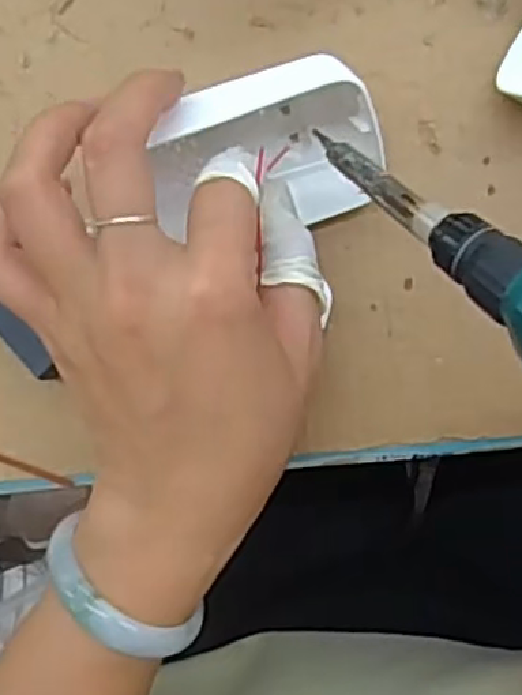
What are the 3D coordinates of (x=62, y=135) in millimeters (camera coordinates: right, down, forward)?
(-58, -63, 267)

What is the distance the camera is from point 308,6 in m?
0.34

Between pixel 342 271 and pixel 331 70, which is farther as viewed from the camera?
pixel 342 271

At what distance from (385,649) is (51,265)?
22.5 cm

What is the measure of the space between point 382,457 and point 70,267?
0.472 feet

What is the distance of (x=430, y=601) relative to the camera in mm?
581

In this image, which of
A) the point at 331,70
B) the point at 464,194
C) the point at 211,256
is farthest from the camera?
the point at 464,194

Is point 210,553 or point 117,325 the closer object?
point 117,325

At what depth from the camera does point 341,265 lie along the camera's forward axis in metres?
0.34

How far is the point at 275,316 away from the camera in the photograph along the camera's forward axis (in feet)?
0.97

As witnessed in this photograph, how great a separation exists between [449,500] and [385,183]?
0.34 meters

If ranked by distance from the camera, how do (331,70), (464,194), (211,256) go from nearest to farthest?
(211,256), (331,70), (464,194)

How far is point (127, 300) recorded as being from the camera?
256mm

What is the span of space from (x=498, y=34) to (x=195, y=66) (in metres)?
0.12

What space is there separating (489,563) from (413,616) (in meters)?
0.06

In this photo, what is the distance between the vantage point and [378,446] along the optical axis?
13.31 inches

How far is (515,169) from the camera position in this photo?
330 mm

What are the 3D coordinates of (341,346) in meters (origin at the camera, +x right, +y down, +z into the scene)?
(0.032, 0.000, 0.340)

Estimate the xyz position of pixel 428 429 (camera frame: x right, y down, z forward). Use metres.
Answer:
(0.065, 0.032, 0.332)

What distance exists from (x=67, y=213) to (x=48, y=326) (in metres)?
0.04

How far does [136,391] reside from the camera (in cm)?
26.6

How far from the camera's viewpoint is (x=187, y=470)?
0.28 metres

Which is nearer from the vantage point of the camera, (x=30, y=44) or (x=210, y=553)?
(x=210, y=553)
